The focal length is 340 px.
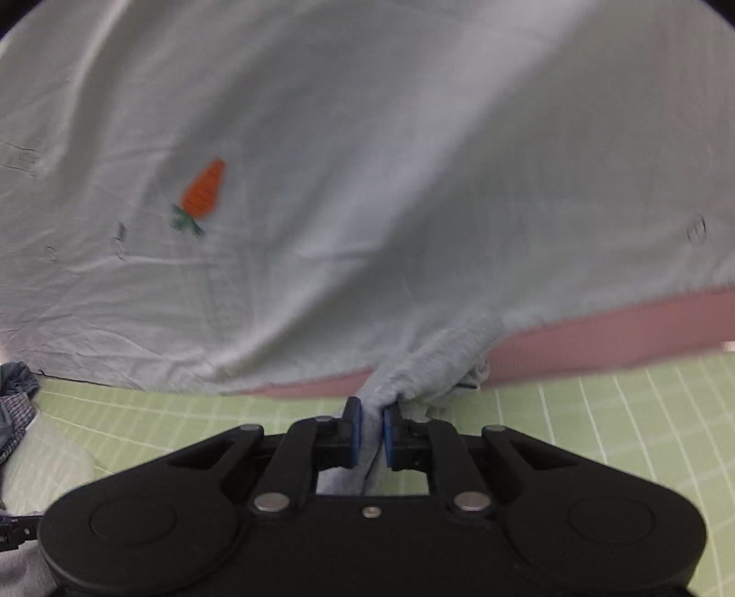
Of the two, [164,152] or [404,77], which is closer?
[404,77]

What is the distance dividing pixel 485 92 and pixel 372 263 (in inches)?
5.71

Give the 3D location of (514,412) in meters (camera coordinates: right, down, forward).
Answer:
(0.115, 0.077, 0.261)

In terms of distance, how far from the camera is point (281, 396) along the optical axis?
31.9 cm

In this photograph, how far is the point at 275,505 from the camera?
54 mm

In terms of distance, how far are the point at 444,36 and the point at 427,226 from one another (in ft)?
0.446

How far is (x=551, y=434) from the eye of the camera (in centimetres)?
23.4

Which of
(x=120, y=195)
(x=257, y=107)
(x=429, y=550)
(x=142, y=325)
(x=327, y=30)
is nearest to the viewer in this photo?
(x=429, y=550)

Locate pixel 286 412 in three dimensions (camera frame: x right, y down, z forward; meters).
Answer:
(-0.083, 0.087, 0.305)

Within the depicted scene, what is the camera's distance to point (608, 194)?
0.214 m

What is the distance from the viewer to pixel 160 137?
0.655 ft

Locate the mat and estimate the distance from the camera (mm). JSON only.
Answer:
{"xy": [597, 413], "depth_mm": 235}

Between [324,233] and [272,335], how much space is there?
0.109 metres

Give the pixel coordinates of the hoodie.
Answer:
(437, 363)

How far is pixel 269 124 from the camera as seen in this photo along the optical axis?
0.195 m

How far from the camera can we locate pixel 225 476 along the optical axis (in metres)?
0.062

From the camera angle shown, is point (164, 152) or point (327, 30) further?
point (164, 152)

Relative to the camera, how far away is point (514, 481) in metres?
0.063

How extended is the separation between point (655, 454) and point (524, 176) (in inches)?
9.46
